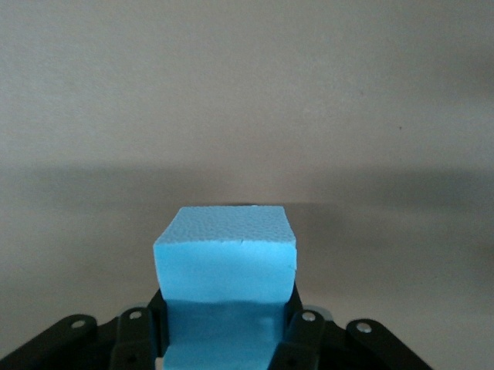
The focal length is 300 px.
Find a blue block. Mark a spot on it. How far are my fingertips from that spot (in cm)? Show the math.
Where the fingertips would meet: at (230, 301), depth ~ 16.4 cm
Blue block: at (225, 260), depth ~ 11.8 cm
Forward = object depth - fingertip depth = 11.8 - 16.4 = -4.6 cm
Right of the fingertips ~ 0.1 cm
Down from the fingertips ~ -3.4 cm
Total distance = sqrt(forward**2 + right**2 + down**2) = sqrt((-4.6)**2 + 0.1**2 + (-3.4)**2) = 5.7 cm
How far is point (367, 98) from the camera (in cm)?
20.7
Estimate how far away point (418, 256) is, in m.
0.226
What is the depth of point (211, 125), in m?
0.207
